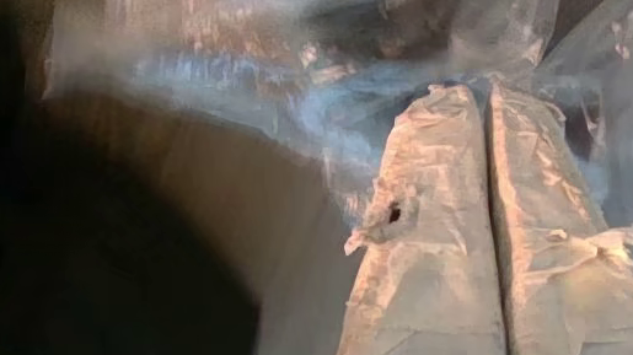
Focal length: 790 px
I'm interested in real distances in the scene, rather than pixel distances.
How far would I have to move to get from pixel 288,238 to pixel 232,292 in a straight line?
About 5.4 centimetres apart.

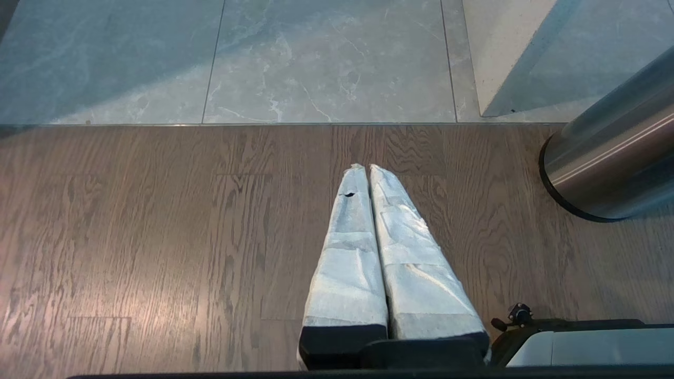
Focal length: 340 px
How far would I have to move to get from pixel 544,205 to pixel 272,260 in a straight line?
About 58.5 centimetres apart.

